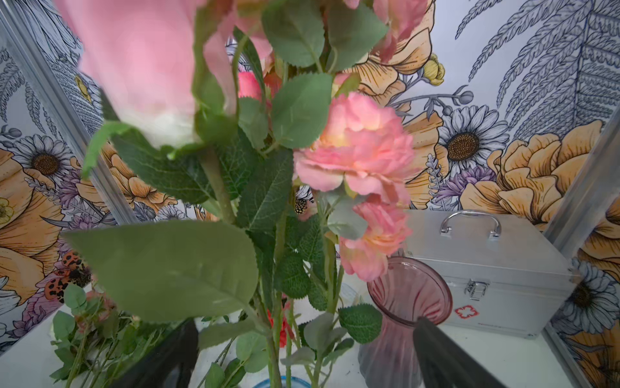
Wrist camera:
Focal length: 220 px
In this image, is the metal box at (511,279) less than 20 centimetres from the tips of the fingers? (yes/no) no
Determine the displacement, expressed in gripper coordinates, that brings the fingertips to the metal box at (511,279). 34.3 centimetres right, 17.9 centimetres down, 21.0 centimetres forward
